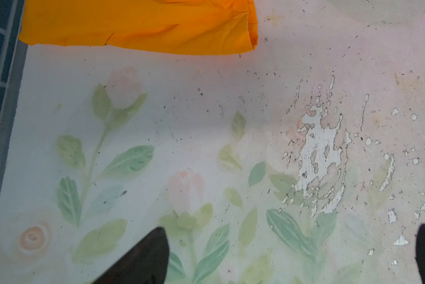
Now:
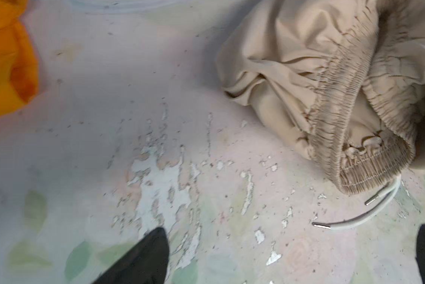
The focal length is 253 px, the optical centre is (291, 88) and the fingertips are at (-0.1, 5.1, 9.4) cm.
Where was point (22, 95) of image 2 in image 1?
[252, 43]
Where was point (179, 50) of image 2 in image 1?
[352, 35]
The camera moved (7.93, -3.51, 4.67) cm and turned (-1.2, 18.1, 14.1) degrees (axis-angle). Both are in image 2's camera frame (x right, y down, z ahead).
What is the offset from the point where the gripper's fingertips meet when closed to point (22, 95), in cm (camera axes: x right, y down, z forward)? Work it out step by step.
In image 1: (252, 43)
Lens distortion: small
Without the rotation = (252, 43) rotated by (1.2, -18.1, -14.1) degrees = (151, 55)
Disparity in x = 151 − 22 = 129 px
Pixels from centre = 151 − 291 = -140 px
Depth = (focal length × move right − pixels from centre × move ahead) ÷ disparity = (253 × 7.93 − (-140) × 4.67) ÷ 129 = (2006.29 − (-653.8)) ÷ 129 = 2660.09 ÷ 129 = 20.6 cm
Right of the camera ≈ -21.9 cm
Down from the camera ≈ 0.4 cm
From the fingertips = (right, down, depth) − fingertips = (-21.9, 0.4, 20.6) − (-0.1, 5.1, 9.4) = (-21.8, -4.7, 11.2) cm
Between the fingers? no
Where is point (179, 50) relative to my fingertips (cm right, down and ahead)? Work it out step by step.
In image 1: (352, 35)
Lens distortion: small
Without the rotation = (352, 35) rotated by (1.2, -18.1, -14.1) degrees = (257, 27)
Disparity in x = 257 − 179 = 78 px
Pixels from centre = 257 − 291 = -34 px
Depth = (focal length × move right − pixels from centre × move ahead) ÷ disparity = (253 × 7.93 − (-34) × 4.67) ÷ 78 = (2006.29 − (-158.78)) ÷ 78 = 2165.07 ÷ 78 = 27.8 cm
Right of the camera ≈ -12.3 cm
Down from the camera ≈ -4.0 cm
From the fingertips = (right, down, depth) − fingertips = (-12.3, -4.0, 27.8) − (-0.1, 5.1, 9.4) = (-12.2, -9.1, 18.4) cm
Between the fingers? no
